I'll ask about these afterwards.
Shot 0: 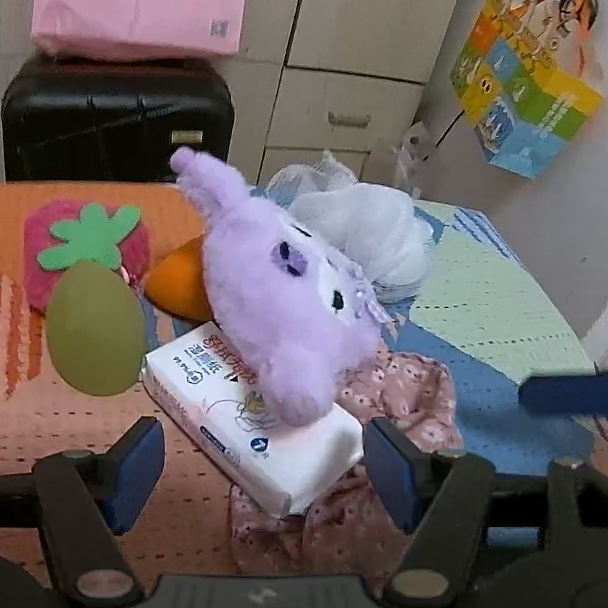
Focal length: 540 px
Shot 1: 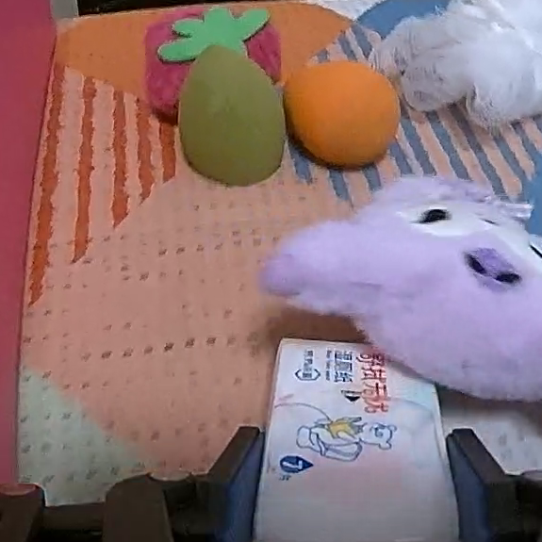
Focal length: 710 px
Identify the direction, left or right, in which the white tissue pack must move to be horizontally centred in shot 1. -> left
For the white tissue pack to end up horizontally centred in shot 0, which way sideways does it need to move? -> right
